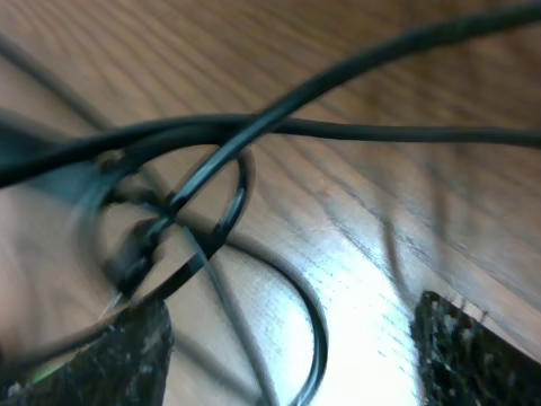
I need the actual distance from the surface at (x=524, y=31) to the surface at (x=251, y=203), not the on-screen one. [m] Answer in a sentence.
Measured point to point, the surface at (x=524, y=31) and the surface at (x=251, y=203) are 0.148 m apart.
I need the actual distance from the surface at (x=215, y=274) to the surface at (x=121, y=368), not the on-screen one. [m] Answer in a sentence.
Measured point to point, the surface at (x=215, y=274) and the surface at (x=121, y=368) are 0.167 m apart.
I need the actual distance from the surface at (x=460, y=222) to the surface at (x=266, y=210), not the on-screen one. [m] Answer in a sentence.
Measured point to point, the surface at (x=460, y=222) and the surface at (x=266, y=210) are 0.100 m apart.
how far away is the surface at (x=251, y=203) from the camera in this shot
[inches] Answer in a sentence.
The distance between the lens and the surface at (x=251, y=203) is 8.4 in.
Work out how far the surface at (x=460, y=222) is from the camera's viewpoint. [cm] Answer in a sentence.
Along the camera's viewing axis, the surface at (x=460, y=222) is 14.9 cm out.
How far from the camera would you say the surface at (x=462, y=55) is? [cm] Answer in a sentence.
The distance between the lens and the surface at (x=462, y=55) is 14.4 cm.
